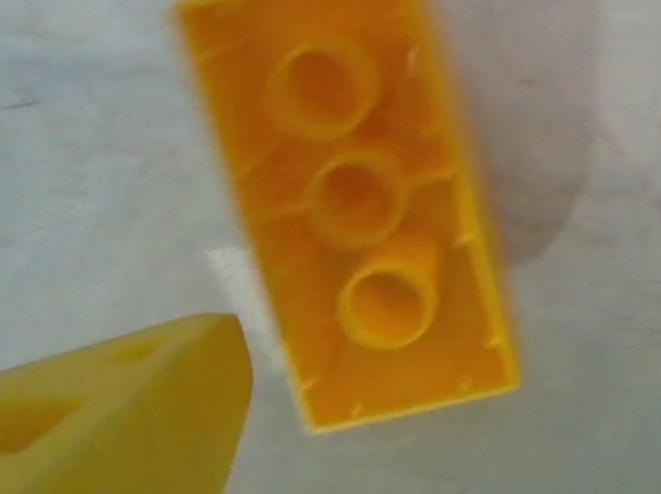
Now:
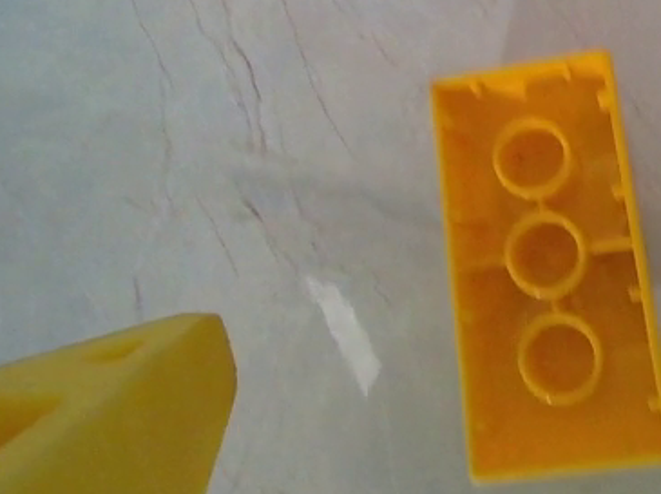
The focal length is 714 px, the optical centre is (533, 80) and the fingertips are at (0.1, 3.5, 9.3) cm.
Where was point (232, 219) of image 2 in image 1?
[6, 109]
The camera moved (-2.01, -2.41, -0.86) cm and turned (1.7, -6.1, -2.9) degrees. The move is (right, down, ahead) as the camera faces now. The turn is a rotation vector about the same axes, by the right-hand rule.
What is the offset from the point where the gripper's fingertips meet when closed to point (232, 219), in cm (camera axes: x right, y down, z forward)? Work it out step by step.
Same point in image 1: (6, 109)
Lens distortion: small
Without the rotation = (6, 109) rotated by (-1.7, 6.1, 2.9) degrees = (114, 104)
Disparity in x = 114 - 232 = -118 px
Pixels from centre = 114 - 533 = -419 px
Depth = (focal length × move right - pixels from centre × move ahead) / disparity = (714 × (-2.01) - (-419) × (-0.86)) / (-118) = (-1435.14 - 360.34) / (-118) = -1795.48 / (-118) = 15.2 cm
Right of the camera = (x - centre x) × depth / focal length = (232 - 533) × 15.2 / 714 = -6.4 cm
Down from the camera = (y - centre y) × depth / focal length = (219 - 80) × 15.2 / 714 = 3.0 cm
From the fingertips = (right, down, depth) - fingertips = (-6.4, 3.0, 15.2) - (0.1, 3.5, 9.3) = (-6.5, -0.5, 5.9) cm
Is that point where the fingertips would close? no
